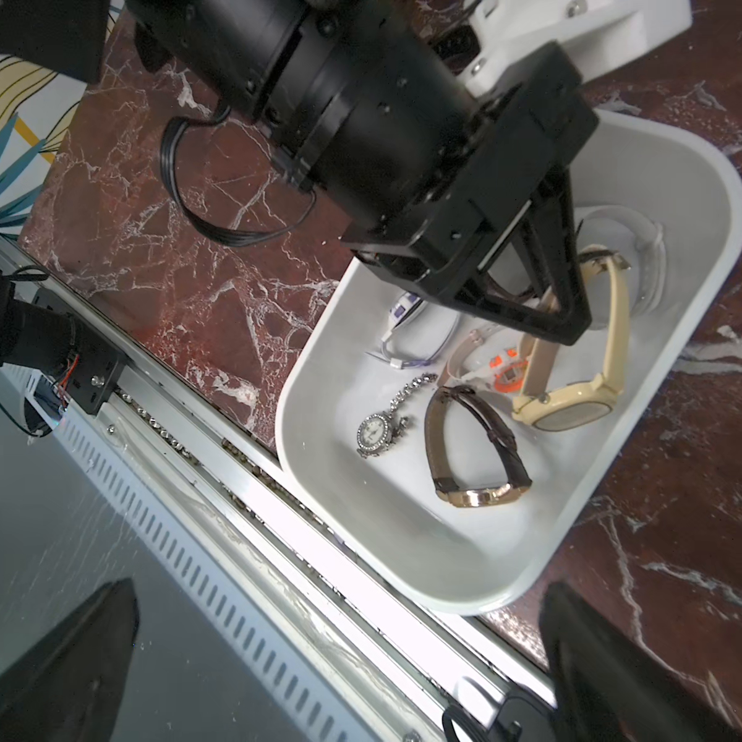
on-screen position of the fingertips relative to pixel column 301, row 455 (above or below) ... below
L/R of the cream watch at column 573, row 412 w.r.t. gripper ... right
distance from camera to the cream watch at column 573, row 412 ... 191 millimetres
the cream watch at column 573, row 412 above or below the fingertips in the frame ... above
